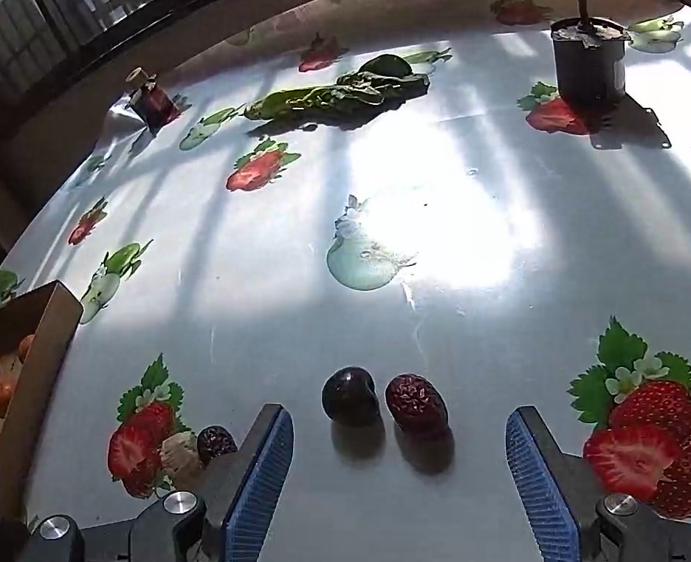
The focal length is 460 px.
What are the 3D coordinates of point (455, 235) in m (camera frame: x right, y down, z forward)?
(0.062, -0.026, 0.253)

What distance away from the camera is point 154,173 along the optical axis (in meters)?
0.501

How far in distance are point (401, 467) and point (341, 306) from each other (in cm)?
9.9

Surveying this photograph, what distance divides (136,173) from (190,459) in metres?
0.451

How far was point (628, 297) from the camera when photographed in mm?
184

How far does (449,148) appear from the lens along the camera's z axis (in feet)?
1.025

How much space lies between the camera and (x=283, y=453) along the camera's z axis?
109 mm

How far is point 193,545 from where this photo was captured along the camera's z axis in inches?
2.74

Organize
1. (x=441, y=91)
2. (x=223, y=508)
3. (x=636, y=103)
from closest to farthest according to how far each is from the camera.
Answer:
(x=223, y=508) < (x=636, y=103) < (x=441, y=91)

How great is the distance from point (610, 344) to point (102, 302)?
37.6cm

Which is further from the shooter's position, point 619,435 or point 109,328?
point 109,328

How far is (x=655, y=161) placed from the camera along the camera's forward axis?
233 millimetres

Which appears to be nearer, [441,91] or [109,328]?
[109,328]

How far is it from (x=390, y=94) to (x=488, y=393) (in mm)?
299

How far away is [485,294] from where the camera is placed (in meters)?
0.218

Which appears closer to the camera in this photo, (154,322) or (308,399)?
(308,399)

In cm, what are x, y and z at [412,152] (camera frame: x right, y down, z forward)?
(4.8, -9.5, 32.4)

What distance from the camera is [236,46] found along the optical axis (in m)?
0.625

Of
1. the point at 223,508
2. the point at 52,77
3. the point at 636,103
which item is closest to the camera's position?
the point at 223,508

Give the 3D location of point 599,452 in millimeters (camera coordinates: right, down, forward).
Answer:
(97, 66, 146)

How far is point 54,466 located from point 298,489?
20.0 cm

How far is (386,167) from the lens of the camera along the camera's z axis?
0.323 meters

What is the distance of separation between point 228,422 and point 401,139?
243 millimetres
